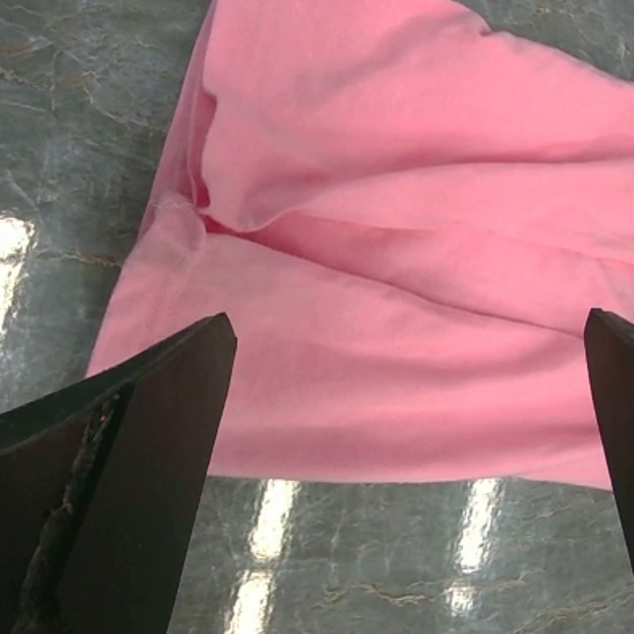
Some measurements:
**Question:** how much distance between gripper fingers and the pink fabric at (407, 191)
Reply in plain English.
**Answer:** The pink fabric sits 0.131m from the gripper's fingertips.

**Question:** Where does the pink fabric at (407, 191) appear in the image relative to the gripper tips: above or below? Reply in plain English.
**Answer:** The pink fabric at (407, 191) appears above the gripper tips in the image.

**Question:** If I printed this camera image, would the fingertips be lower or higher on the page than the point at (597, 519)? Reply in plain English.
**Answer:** The fingertips are higher in the camera image.

